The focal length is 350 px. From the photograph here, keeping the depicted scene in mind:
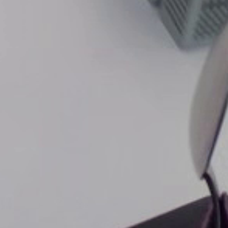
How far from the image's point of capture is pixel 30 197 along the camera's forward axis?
24.7 centimetres

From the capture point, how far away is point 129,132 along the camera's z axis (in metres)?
0.270

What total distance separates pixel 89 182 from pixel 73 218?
28 millimetres

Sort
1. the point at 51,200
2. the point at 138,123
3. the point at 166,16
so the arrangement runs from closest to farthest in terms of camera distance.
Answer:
the point at 51,200 → the point at 138,123 → the point at 166,16

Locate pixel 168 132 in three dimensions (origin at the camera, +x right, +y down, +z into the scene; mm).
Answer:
(42, 14, 269)

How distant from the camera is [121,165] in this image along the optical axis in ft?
0.843

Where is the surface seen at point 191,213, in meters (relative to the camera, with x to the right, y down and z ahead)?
(0.017, 0.023, 0.078)

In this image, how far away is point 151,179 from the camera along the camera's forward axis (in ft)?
0.823

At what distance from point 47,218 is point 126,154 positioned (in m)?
0.075

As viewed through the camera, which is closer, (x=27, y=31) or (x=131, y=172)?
(x=131, y=172)

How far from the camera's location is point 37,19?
33.2 centimetres

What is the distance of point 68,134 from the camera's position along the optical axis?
0.271 meters

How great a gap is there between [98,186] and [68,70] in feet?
0.343

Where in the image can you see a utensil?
[219, 89]

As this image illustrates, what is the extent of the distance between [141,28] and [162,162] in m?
0.132

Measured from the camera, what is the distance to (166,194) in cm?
24.4

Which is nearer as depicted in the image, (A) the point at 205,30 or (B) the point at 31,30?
(A) the point at 205,30

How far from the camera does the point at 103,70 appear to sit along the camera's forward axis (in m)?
0.300
